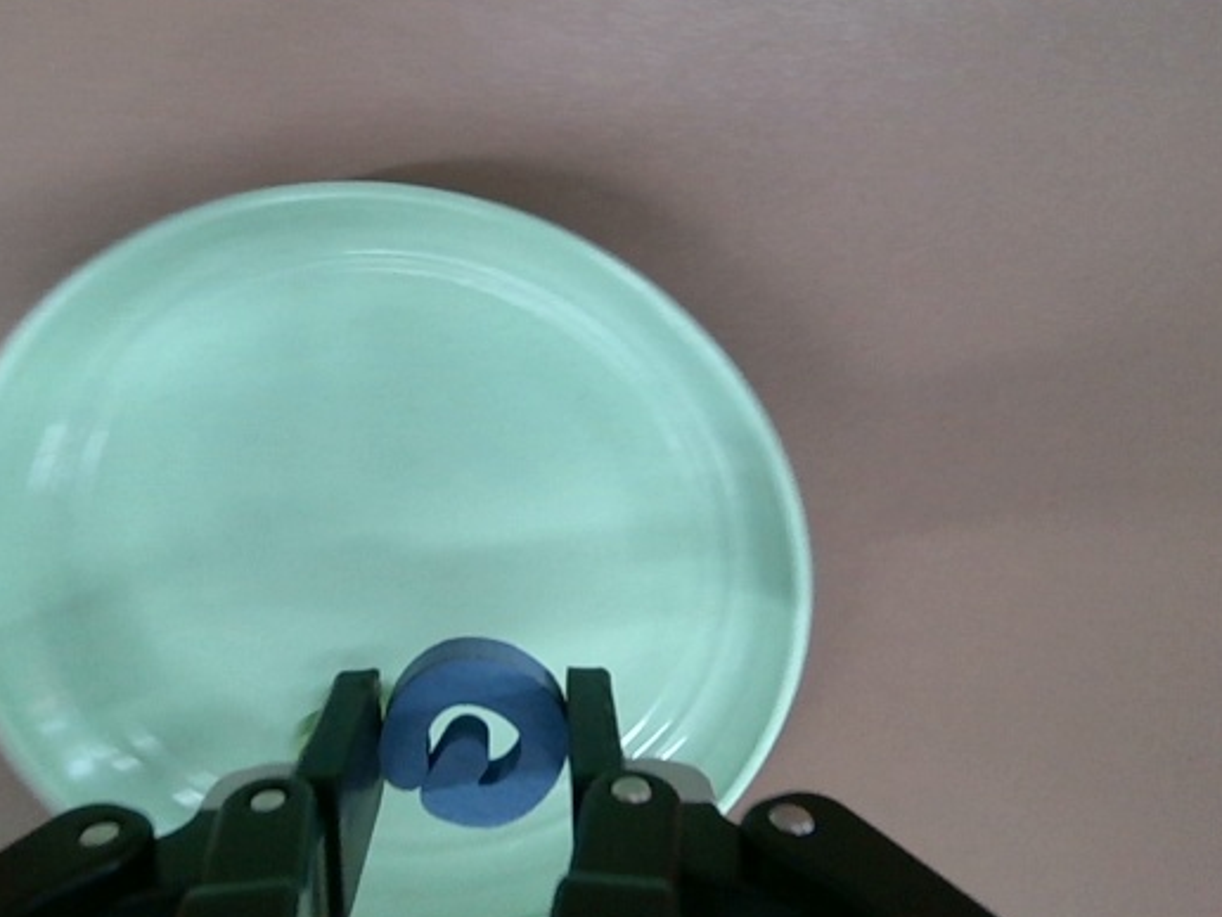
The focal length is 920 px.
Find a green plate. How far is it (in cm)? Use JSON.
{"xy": [370, 527], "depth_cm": 22.9}
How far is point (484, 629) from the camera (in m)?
0.236
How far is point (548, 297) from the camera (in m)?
0.207
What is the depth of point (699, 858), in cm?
10.9
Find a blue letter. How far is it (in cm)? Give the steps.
Position in the image: (472, 733)
Endpoints: (435, 816), (519, 649)
Size in the image = √((519 - 435)² + (816 - 649)²) = 187 px
Physical size ≈ 3.0 cm
Depth = focal length · physical size / size in the image = 920 · 3.0 / 187 = 14.8 cm
